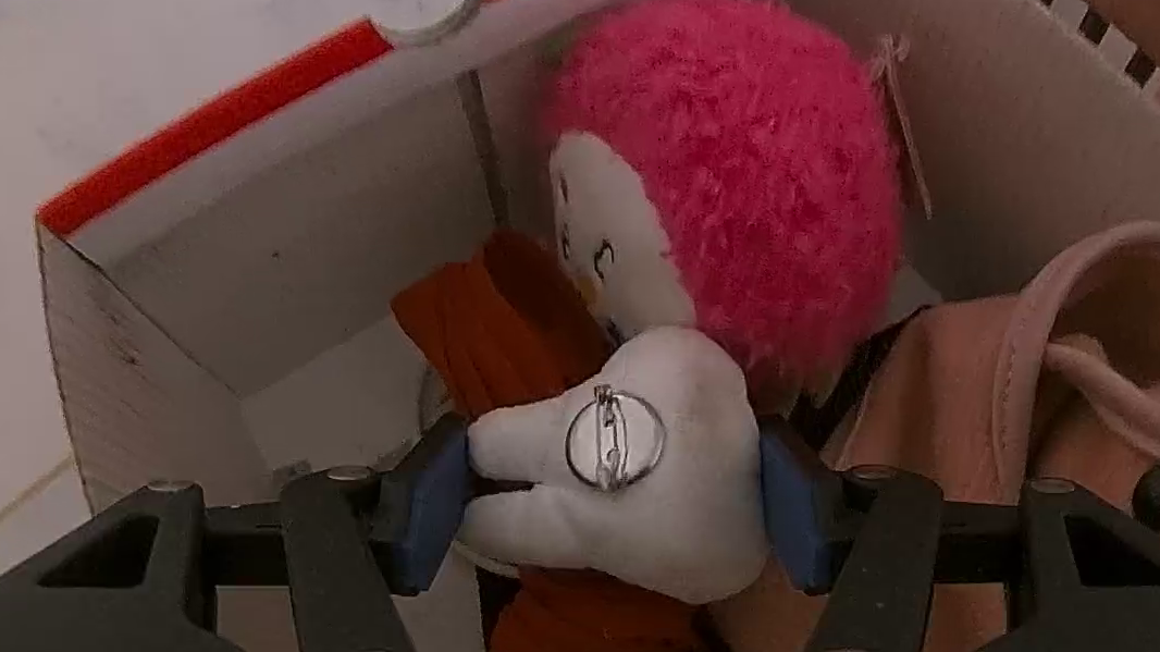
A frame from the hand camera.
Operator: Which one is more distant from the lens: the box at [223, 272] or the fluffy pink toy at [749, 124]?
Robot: the box
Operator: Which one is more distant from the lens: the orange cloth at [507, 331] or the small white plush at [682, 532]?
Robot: the orange cloth
